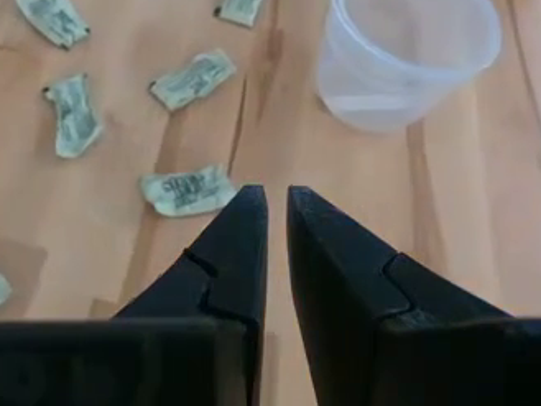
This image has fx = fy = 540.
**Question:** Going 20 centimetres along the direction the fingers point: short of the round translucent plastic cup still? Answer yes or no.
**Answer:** yes

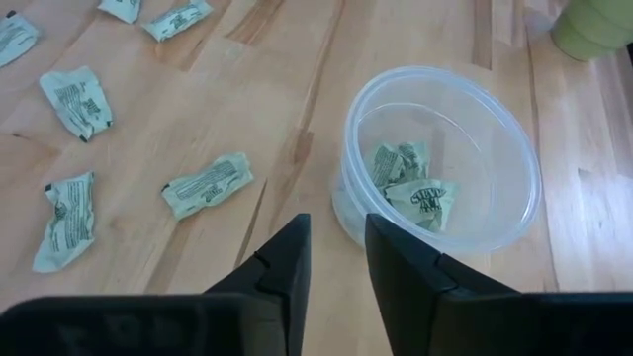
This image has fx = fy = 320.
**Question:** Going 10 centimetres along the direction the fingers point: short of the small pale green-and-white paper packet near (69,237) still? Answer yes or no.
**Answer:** no

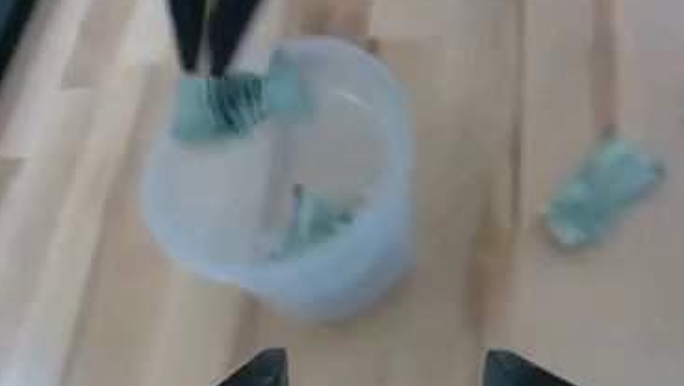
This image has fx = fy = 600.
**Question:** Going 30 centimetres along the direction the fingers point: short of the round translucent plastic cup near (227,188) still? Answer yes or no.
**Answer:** no

